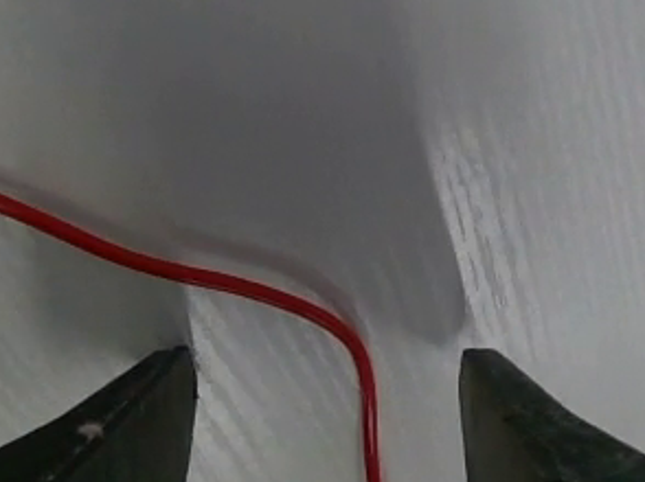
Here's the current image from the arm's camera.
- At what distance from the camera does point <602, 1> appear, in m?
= 0.126
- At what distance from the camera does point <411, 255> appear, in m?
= 0.143
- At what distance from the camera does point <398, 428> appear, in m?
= 0.160
